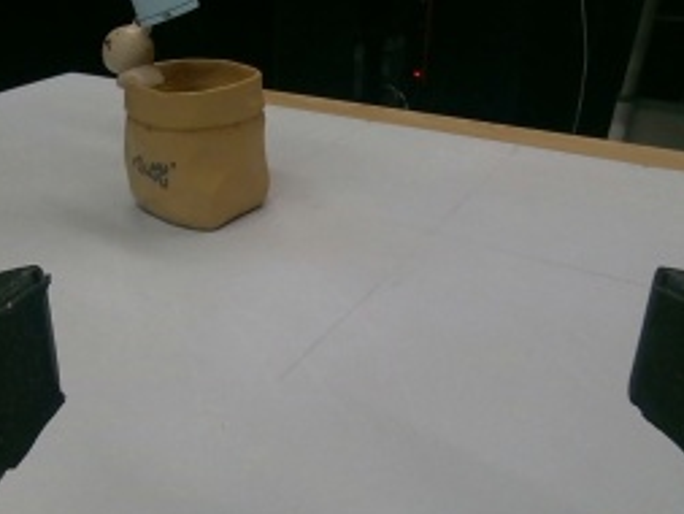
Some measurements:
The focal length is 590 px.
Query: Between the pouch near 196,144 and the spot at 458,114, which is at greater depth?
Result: the spot at 458,114
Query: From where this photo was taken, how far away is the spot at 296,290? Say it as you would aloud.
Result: twenty-seven centimetres
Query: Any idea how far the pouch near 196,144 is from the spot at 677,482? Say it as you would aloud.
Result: twenty-four centimetres
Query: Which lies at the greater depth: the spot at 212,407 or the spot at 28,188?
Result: the spot at 28,188
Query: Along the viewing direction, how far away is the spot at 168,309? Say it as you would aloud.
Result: twenty-five centimetres
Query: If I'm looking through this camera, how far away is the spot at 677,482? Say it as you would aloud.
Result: eighteen centimetres
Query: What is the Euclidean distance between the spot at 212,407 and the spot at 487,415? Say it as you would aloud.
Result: ten centimetres
